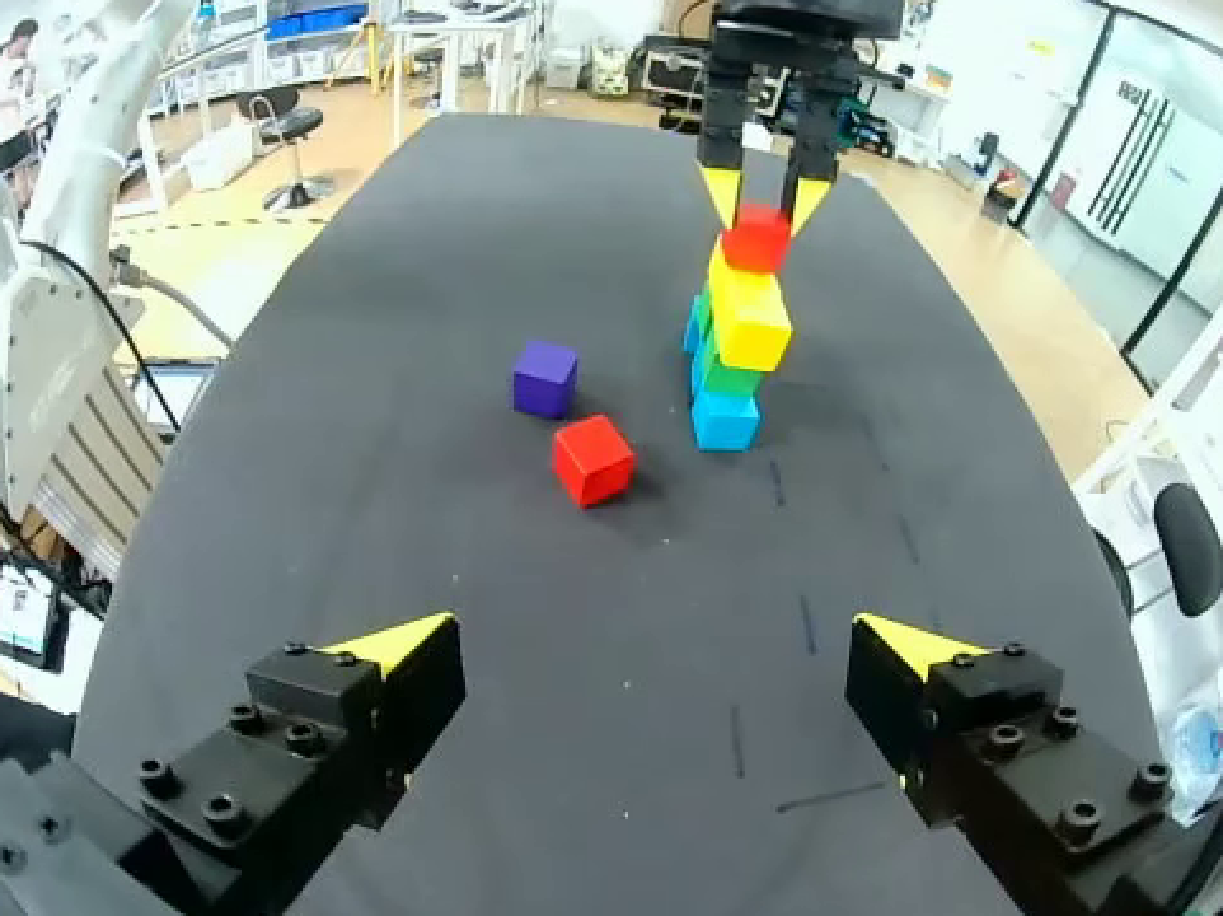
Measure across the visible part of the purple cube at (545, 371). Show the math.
Physical size: about 4.1 cm
Opposite edges: (538, 416), (550, 345)
Apparent size = sqrt((550 - 538)^2 + (416 - 345)^2) = 72 px
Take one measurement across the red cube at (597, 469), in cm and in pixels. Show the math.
Physical size: about 4.3 cm
Opposite edges: (574, 423), (611, 498)
Apparent size = sqrt((611 - 574)^2 + (498 - 423)^2) = 84 px
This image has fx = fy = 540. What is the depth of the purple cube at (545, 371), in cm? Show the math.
Depth = focal length * physical size / apparent size = 540 * 4.1 / 72 = 30.8 cm
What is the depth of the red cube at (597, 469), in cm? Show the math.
Depth = focal length * physical size / apparent size = 540 * 4.3 / 84 = 27.6 cm
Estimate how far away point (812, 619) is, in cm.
25.9
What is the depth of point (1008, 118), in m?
3.52
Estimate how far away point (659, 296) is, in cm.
41.6
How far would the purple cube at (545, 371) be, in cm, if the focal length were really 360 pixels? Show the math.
Depth = focal length * physical size / apparent size = 360 * 4.1 / 72 = 20.5 cm
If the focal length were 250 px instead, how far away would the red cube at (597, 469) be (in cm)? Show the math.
Depth = focal length * physical size / apparent size = 250 * 4.3 / 84 = 12.8 cm
